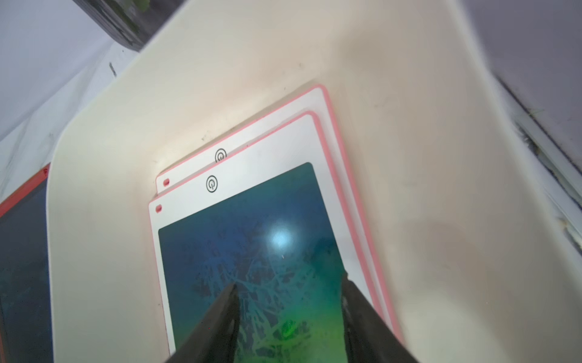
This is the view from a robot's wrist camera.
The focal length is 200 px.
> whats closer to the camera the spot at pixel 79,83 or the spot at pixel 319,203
The spot at pixel 319,203
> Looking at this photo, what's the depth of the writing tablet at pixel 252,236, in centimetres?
16.2 cm
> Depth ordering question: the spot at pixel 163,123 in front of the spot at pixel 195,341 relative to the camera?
No
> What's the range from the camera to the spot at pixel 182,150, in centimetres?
19.3 cm
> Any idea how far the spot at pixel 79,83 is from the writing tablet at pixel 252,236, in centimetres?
31.1 cm
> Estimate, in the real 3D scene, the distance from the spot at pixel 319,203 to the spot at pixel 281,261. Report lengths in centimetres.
5.2 cm
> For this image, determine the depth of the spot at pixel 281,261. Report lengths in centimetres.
15.7 cm
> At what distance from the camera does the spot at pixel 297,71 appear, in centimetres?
15.8 cm
